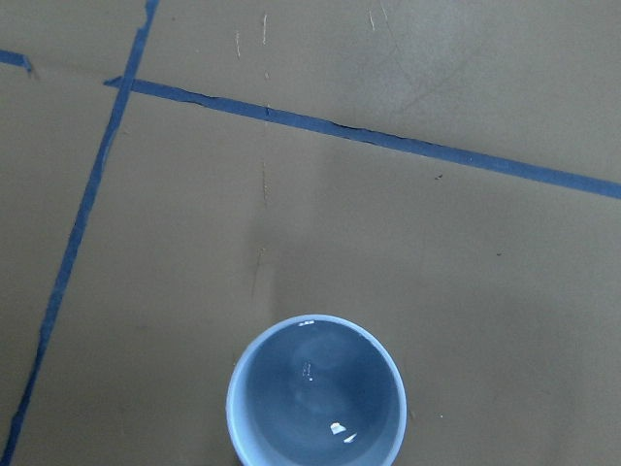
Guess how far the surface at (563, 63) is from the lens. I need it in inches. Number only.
12.2

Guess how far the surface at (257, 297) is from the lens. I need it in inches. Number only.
12.1

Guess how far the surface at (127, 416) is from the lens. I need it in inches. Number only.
12.0

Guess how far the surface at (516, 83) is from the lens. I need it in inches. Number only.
12.2

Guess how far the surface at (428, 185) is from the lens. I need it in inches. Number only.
12.1

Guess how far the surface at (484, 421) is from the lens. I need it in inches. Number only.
11.2

